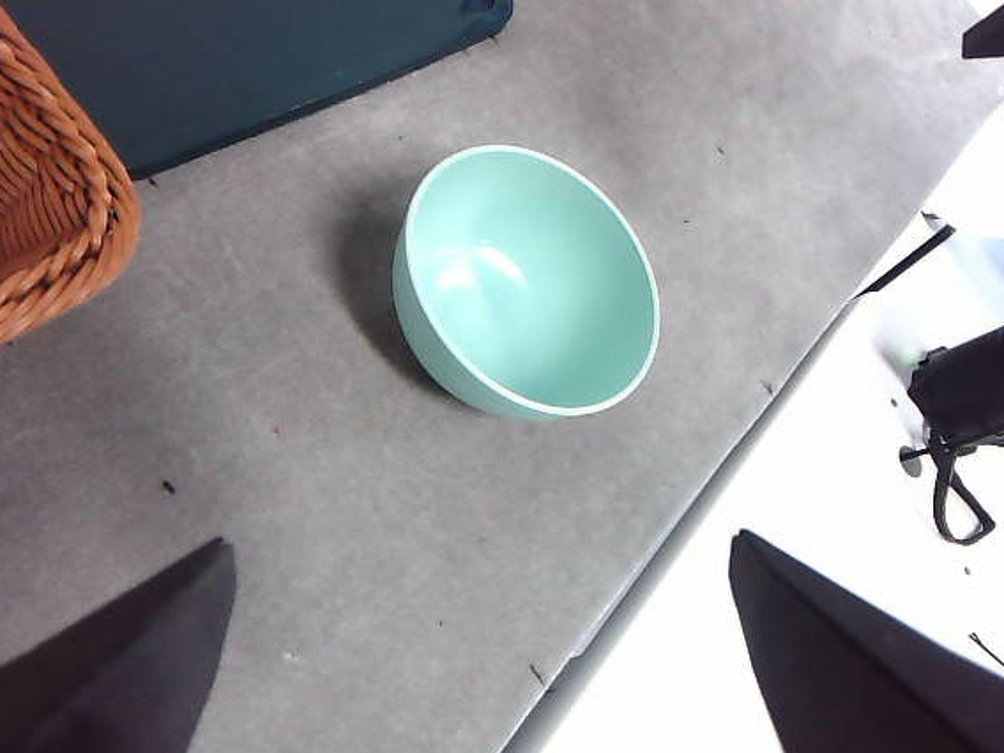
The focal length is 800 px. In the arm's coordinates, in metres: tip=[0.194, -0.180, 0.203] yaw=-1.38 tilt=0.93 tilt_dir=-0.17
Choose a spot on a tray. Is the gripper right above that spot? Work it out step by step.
Tray: at (225, 27)
Going straight down, the gripper lands at: (255, 688)
Gap right in the picture ≈ -0.053 m
Gap up in the picture ≈ 0.268 m
Picture right, in the arm's axes = (cos(yaw), sin(yaw)) = (cos(-1.38), sin(-1.38)) = (0.190, -0.982)
Picture up, in the arm's axes = (-sin(yaw), cos(yaw)) = (0.982, 0.190)
Move = gap right · picture right + gap up · picture up = -0.053 · (0.190, -0.982) + 0.268 · (0.982, 0.190) = (0.253, 0.103) m
Goal = tip + move = (0.194, -0.180) + (0.253, 0.103) = (0.447, -0.077) m
Distance to move = √(0.253² + 0.103²) = 0.273 m
Lined up (within 0.02 m)? 0.273 ≥ 0.02, so no
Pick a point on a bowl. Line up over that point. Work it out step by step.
Bowl: at (524, 278)
Going straight down, the gripper lands at: (255, 688)
Gap right in the picture ≈ 0.100 m
Gap up in the picture ≈ 0.186 m
Picture right, in the arm's axes = (cos(yaw), sin(yaw)) = (cos(-1.38), sin(-1.38)) = (0.190, -0.982)
Picture up, in the arm's axes = (-sin(yaw), cos(yaw)) = (0.982, 0.190)
Move = gap right · picture right + gap up · picture up = 0.100 · (0.190, -0.982) + 0.186 · (0.982, 0.190) = (0.202, -0.063) m
Goal = tip + move = (0.194, -0.180) + (0.202, -0.063) = (0.396, -0.243) m
Distance to move = √(0.202² + (-0.063)²) = 0.212 m
Lined up already (within 0.02 m)? 0.212 ≥ 0.02, so no
